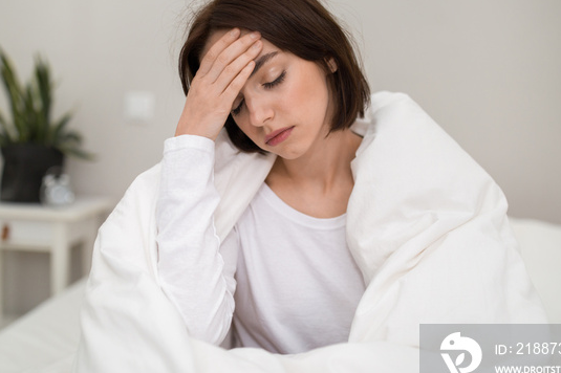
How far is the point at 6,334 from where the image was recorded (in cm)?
127

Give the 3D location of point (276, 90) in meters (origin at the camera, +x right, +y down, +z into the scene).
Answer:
(-0.01, -0.17, 0.98)

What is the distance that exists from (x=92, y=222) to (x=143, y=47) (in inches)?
28.5

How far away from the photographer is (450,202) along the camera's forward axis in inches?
37.9

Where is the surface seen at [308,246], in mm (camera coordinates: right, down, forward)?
(59, 127, 1122)

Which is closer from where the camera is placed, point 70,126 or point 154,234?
point 154,234

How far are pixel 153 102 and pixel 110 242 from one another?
133 cm

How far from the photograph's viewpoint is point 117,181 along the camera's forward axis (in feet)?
7.20

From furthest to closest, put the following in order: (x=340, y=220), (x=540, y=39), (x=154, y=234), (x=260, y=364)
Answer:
1. (x=540, y=39)
2. (x=340, y=220)
3. (x=154, y=234)
4. (x=260, y=364)

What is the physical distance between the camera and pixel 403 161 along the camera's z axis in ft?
3.32

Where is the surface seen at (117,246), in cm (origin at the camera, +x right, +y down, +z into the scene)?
(-27, 10, 88)

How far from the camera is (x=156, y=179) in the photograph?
39.3 inches

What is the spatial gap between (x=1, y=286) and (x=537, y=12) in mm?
2312

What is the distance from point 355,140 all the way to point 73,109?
4.59ft

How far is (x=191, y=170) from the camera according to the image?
3.00ft

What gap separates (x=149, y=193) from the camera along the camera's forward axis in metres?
0.97

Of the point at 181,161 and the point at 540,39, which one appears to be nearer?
the point at 181,161

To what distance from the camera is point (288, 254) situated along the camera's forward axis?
44.1 inches

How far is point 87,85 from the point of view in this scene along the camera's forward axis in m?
2.16

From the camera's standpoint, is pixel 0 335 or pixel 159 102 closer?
pixel 0 335

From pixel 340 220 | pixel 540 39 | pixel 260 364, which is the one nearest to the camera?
pixel 260 364

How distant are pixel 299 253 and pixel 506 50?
50.3 inches

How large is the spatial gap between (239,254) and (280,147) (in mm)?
268
